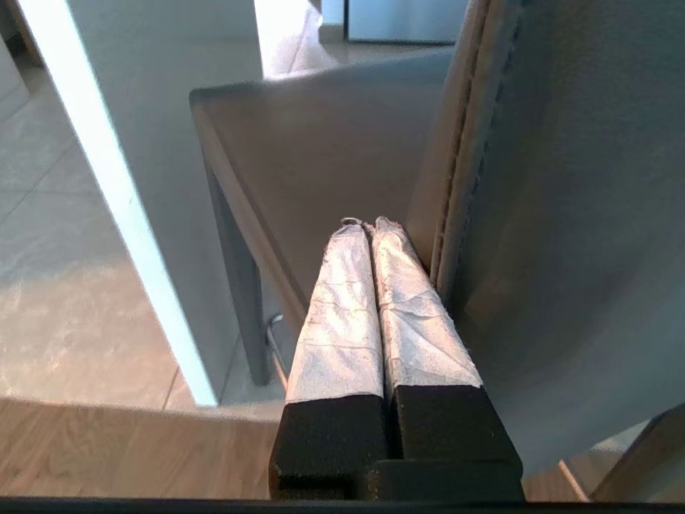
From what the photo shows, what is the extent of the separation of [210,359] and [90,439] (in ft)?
0.860

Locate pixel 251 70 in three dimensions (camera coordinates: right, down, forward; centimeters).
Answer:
(-17.2, -35.3, 88.0)

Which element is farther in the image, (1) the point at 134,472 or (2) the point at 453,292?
(1) the point at 134,472

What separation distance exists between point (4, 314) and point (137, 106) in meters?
0.772

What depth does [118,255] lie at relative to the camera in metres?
1.116

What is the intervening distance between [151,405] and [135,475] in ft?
0.408

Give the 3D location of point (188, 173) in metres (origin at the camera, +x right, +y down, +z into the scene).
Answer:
(-0.209, -0.112, 0.625)

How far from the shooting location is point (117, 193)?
49.6 centimetres

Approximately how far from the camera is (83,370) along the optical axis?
0.886 meters

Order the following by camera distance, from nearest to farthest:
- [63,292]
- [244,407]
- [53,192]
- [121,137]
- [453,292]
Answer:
[453,292]
[121,137]
[244,407]
[63,292]
[53,192]

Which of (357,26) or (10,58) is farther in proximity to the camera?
(357,26)

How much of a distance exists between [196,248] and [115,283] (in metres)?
0.480

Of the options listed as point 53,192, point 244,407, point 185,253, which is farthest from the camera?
point 53,192

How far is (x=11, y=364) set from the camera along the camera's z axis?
88.9cm

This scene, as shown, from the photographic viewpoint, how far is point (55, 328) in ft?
3.126

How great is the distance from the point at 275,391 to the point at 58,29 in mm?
670

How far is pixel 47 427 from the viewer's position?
0.803 m

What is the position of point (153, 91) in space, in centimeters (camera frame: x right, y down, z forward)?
(-20.9, -18.4, 51.1)

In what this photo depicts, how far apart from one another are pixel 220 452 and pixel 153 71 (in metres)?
0.607

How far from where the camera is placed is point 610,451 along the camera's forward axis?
0.807 metres

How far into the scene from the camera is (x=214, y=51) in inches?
26.98

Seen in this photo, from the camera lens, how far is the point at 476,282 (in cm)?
13.6

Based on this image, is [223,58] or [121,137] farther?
[223,58]
